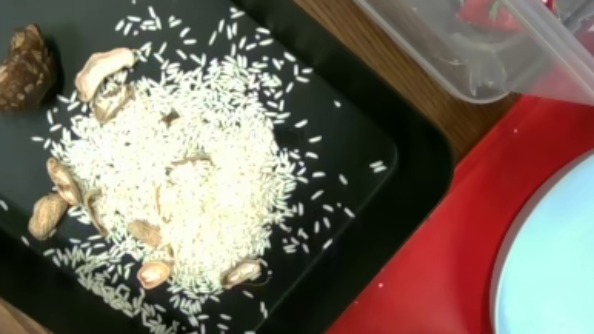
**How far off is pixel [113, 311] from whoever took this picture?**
around 10in

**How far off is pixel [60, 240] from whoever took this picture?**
around 10in

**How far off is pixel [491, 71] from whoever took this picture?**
around 11in

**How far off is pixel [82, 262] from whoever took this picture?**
around 10in

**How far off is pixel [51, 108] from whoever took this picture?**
around 9in

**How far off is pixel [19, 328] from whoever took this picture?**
around 10in

